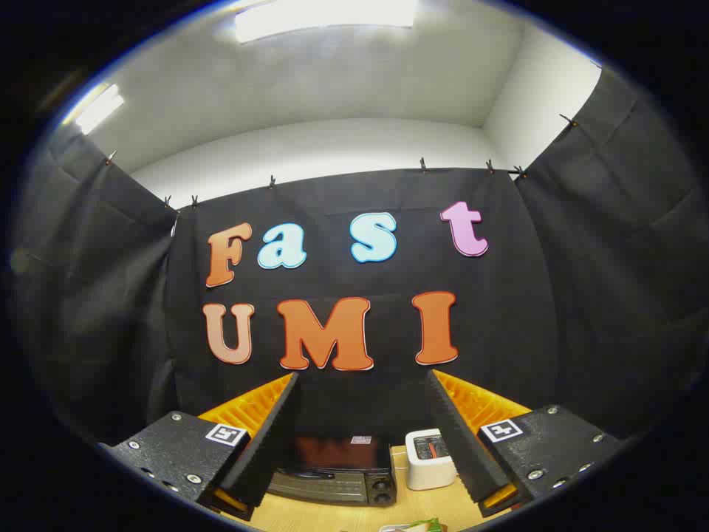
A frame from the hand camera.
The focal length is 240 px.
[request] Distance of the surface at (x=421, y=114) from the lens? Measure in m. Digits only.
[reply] 2.143
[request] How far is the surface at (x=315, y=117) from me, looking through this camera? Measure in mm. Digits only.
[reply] 2171
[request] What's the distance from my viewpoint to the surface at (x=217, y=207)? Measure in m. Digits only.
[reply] 1.130
